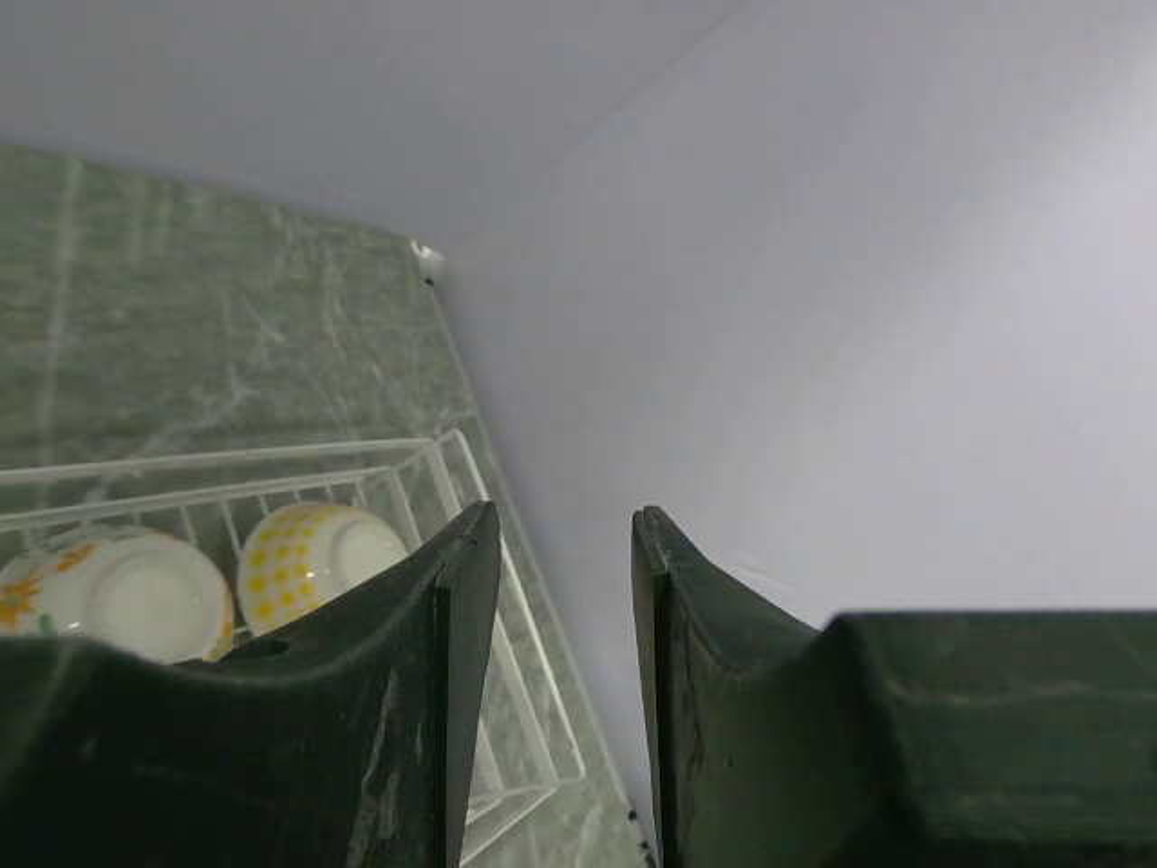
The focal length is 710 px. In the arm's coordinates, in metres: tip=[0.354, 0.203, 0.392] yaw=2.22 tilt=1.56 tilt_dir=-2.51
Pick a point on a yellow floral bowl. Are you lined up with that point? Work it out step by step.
Yellow floral bowl: at (134, 588)
Spot straight below the gripper: (46, 787)
Offset right in the picture ~ -0.018 m (as if seen from straight overhead; perspective puts the point's pixel right of the landing spot)
Offset up in the picture ~ 0.073 m
Picture right, in the arm's axes = (cos(yaw), sin(yaw)) = (cos(2.22), sin(2.22)) = (-0.605, 0.797)
Picture up, in the arm's axes = (-sin(yaw), cos(yaw)) = (-0.797, -0.605)
Move = offset right * picture right + offset up * picture up = -0.018 * (-0.605, 0.797) + 0.073 * (-0.797, -0.605) = (-0.047, -0.059) m
Goal = tip + move = (0.354, 0.203) + (-0.047, -0.059) = (0.307, 0.144) m
Distance to move = sqrt((-0.047)**2 + (-0.059)**2) = 0.075 m
Lined up (within 0.02 m)? 0.075 >= 0.02, so no
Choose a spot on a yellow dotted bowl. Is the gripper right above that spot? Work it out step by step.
Yellow dotted bowl: at (315, 550)
Spot straight below the gripper: (46, 787)
Offset right in the picture ~ 0.069 m
Offset up in the picture ~ 0.131 m
Picture right, in the arm's axes = (cos(yaw), sin(yaw)) = (cos(2.22), sin(2.22)) = (-0.605, 0.797)
Picture up, in the arm's axes = (-sin(yaw), cos(yaw)) = (-0.797, -0.605)
Move = offset right * picture right + offset up * picture up = 0.069 * (-0.605, 0.797) + 0.131 * (-0.797, -0.605) = (-0.146, -0.024) m
Goal = tip + move = (0.354, 0.203) + (-0.146, -0.024) = (0.208, 0.179) m
Distance to move = sqrt((-0.146)**2 + (-0.024)**2) = 0.148 m
Lined up (within 0.02 m)? 0.148 >= 0.02, so no
